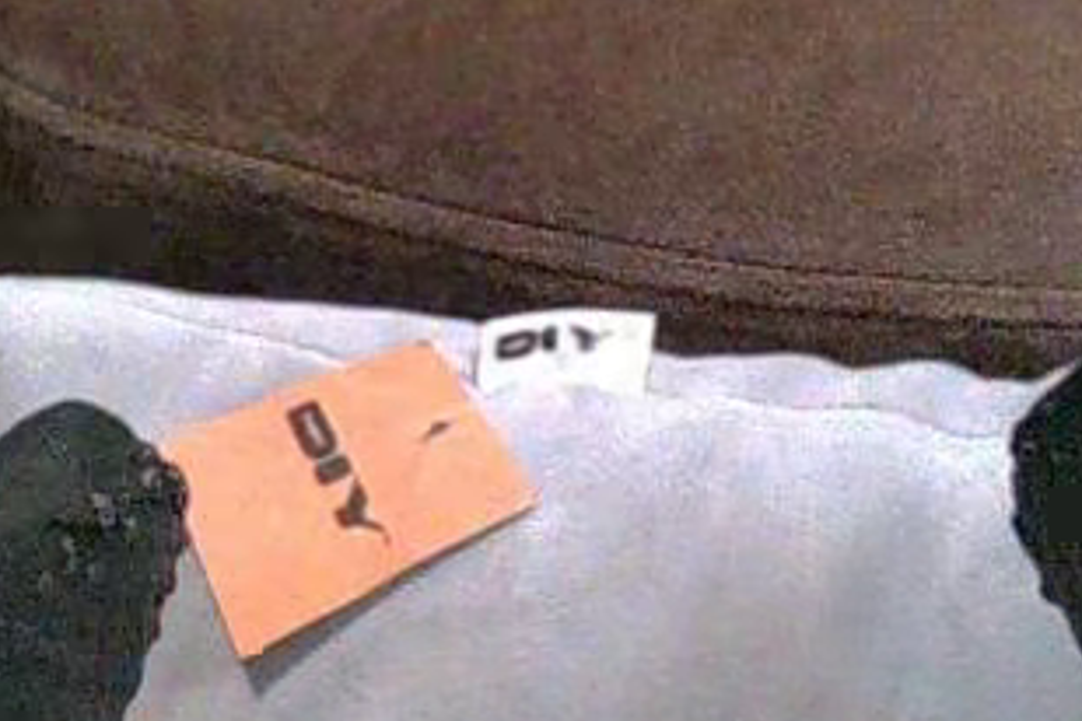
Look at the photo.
Set the gripper width for the orange tag: how wide is it? 4.9 centimetres
Find the depth of the small white label. 24.0 centimetres
